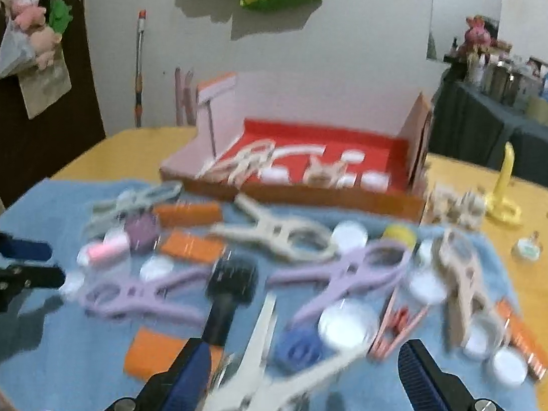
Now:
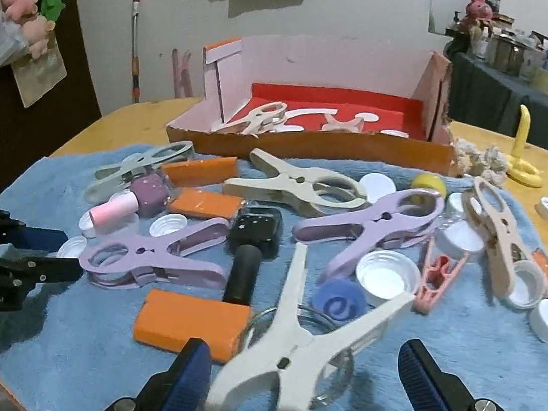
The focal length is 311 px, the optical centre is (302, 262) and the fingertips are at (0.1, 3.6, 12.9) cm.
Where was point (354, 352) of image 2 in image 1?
[310, 395]
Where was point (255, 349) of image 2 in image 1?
[225, 387]
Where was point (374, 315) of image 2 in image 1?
[331, 363]
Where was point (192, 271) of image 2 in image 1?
[175, 315]
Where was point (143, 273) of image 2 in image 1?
[133, 314]
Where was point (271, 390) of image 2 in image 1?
out of view
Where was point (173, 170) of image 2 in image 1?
[163, 213]
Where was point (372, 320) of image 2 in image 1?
[329, 367]
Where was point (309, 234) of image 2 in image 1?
[281, 284]
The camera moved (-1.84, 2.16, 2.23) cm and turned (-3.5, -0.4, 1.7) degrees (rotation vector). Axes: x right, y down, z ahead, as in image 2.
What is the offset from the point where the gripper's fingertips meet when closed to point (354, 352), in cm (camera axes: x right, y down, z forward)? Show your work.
Match in image 1: (310, 395)
Lens distortion: small
Without the rotation = (310, 395) rotated by (3.5, 0.4, -1.7) degrees = (316, 373)
Disparity in x = 316 - 354 = -38 px
Pixels from centre = 316 - 302 = 14 px
Depth = (focal length × move right - pixels from centre × move ahead) / disparity = (311 × (-1.84) - 14 × 2.23) / (-38) = (-572.24 - 31.22) / (-38) = -603.46 / (-38) = 15.9 cm
Right of the camera ≈ 2.8 cm
Down from the camera ≈ 4.8 cm
From the fingertips = (right, down, depth) - fingertips = (2.8, 4.8, 15.9) - (0.1, 3.6, 12.9) = (2.7, 1.2, 3.0) cm
Is that point where the fingertips would close? no
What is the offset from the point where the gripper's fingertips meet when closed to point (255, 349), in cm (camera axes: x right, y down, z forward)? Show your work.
Match in image 1: (225, 387)
Lens distortion: too large to triangulate
Depth by eye ≈ 13.9 cm
Right of the camera = (x - centre x) × depth / focal length = (255 - 302) × 13.9 / 311 = -2.1 cm
Down from the camera = (y - centre y) × depth / focal length = (349 - 262) × 13.9 / 311 = 3.9 cm
From the fingertips = (right, down, depth) - fingertips = (-2.1, 3.9, 13.9) - (0.1, 3.6, 12.9) = (-2.2, 0.3, 1.0) cm
Is that point where the fingertips would close? maybe
